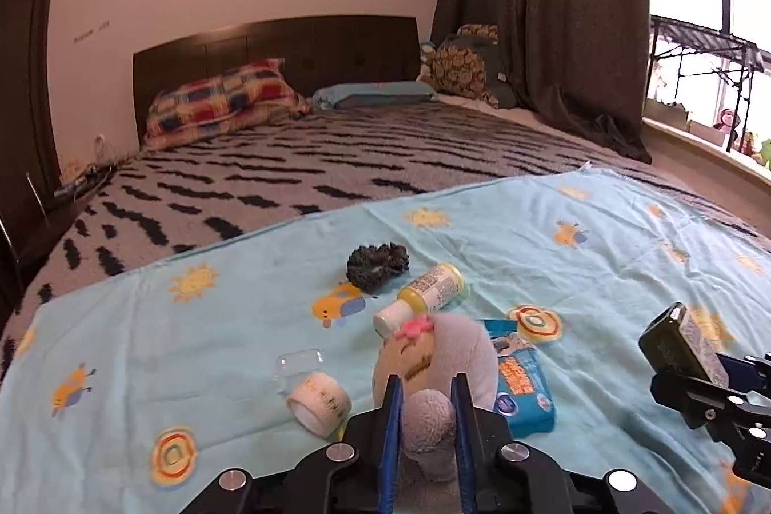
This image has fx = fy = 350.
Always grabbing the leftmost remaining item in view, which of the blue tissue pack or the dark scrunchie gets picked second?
the blue tissue pack
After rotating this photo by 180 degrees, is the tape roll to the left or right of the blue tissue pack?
right
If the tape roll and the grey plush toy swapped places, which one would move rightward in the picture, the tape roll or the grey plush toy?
the tape roll
